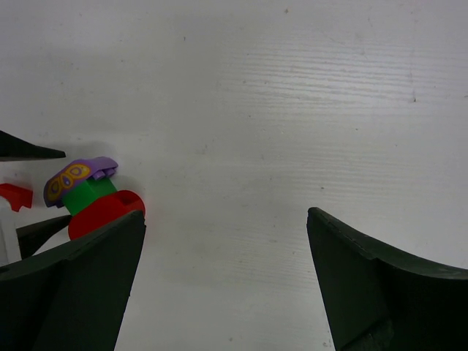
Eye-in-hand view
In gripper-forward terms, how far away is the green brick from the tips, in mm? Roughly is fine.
approximately 70 millimetres
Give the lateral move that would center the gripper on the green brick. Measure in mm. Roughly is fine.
117 millimetres left
